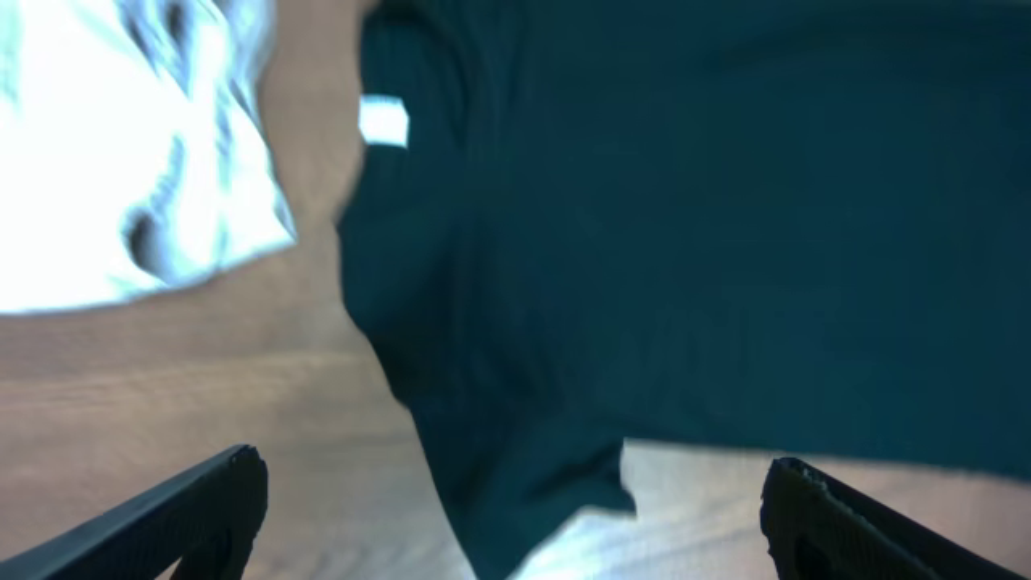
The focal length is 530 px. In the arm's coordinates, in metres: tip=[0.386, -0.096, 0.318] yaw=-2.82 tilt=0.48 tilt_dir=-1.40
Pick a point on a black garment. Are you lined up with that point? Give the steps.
Black garment: at (685, 236)
Spot straight below the gripper: (483, 339)
Error right in the image ≈ 0.166 m
Error up in the image ≈ 0.086 m
Image right, in the arm's axes = (cos(yaw), sin(yaw)) = (cos(-2.82), sin(-2.82)) = (-0.949, -0.316)
Image up, in the arm's axes = (-sin(yaw), cos(yaw)) = (0.316, -0.949)
Move = error right × image right + error up × image up = 0.166 × (-0.949, -0.316) + 0.086 × (0.316, -0.949) = (-0.130, -0.134) m
New position = tip + move = (0.386, -0.096) + (-0.130, -0.134) = (0.256, -0.230) m
Distance to move = √((-0.130)² + (-0.134)²) = 0.187 m
Lined up (within 0.02 m)? 0.187 ≥ 0.02, so no
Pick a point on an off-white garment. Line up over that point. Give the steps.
Off-white garment: at (140, 195)
Spot straight below the gripper: (483, 339)
Error right in the image ≈ -0.247 m
Error up in the image ≈ 0.104 m
Image right, in the arm's axes = (cos(yaw), sin(yaw)) = (cos(-2.82), sin(-2.82)) = (-0.949, -0.316)
Image up, in the arm's axes = (-sin(yaw), cos(yaw)) = (0.316, -0.949)
Move = error right × image right + error up × image up = -0.247 × (-0.949, -0.316) + 0.104 × (0.316, -0.949) = (0.267, -0.021) m
New position = tip + move = (0.386, -0.096) + (0.267, -0.021) = (0.653, -0.117) m
Distance to move = √(0.267² + (-0.021)²) = 0.268 m
Already lined up (within 0.02 m)? 0.268 ≥ 0.02, so no
